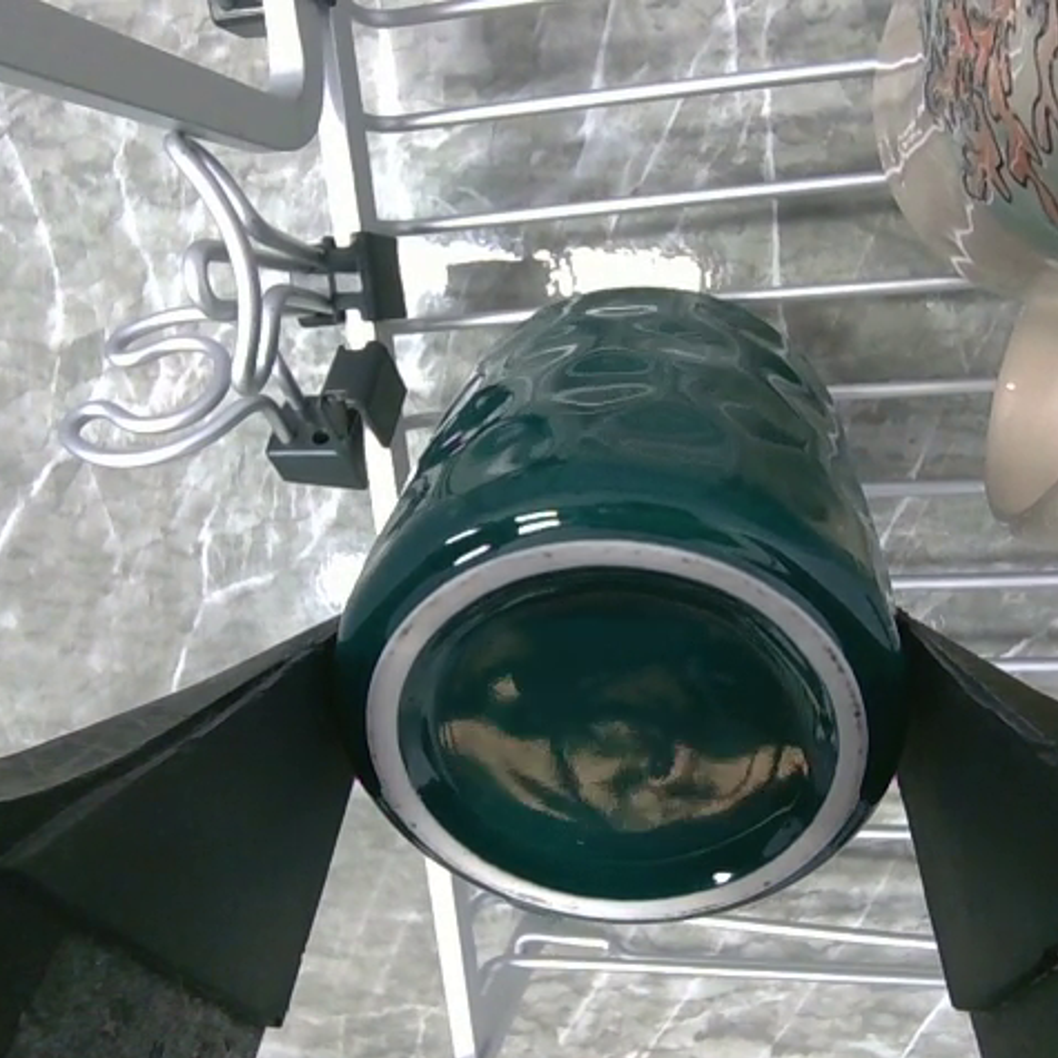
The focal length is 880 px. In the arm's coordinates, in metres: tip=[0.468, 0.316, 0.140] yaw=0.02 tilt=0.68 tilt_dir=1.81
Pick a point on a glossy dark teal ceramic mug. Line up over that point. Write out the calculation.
Glossy dark teal ceramic mug: pixel (622, 662)
Spot straight below the gripper: (624, 638)
Error right in the image ≈ 0.006 m
Error up in the image ≈ 0.007 m, ignoring height (the point only appears below the landing spot because of the viewpoint)
Image right, in the arm's axes = (cos(yaw), sin(yaw)) = (cos(0.02), sin(0.02)) = (1.000, 0.020)
Image up, in the arm's axes = (-sin(yaw), cos(yaw)) = (-0.020, 1.000)
Move = error right × image right + error up × image up = 0.006 × (1.000, 0.020) + 0.007 × (-0.020, 1.000) = (0.006, 0.007) m
New position = tip + move = (0.468, 0.316) + (0.006, 0.007) = (0.474, 0.323) m
Length of the move = √(0.006² + 0.007²) = 0.009 m
Lined up to begin with (within 0.02 m)? 0.009 < 0.02, so yes
